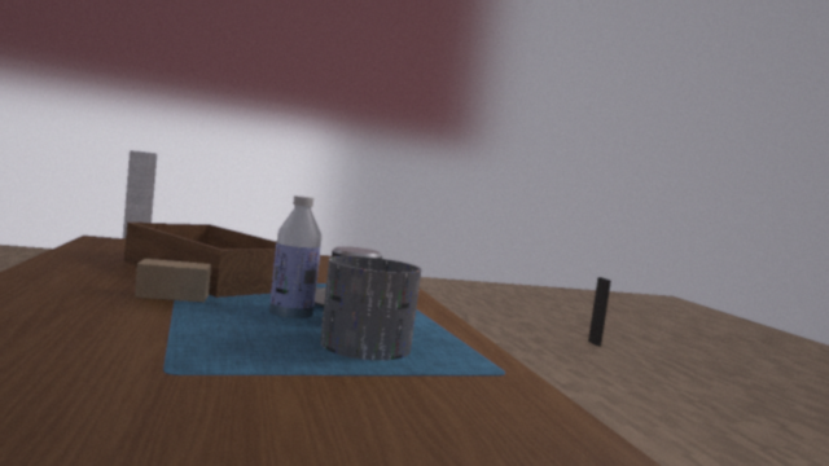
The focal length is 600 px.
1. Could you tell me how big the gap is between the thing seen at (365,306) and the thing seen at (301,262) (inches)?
~3.4 in
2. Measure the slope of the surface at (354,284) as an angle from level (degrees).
~90 degrees
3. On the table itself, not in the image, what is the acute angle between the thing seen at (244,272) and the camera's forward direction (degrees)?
~50 degrees
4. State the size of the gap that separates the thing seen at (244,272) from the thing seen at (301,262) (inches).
~3.6 in
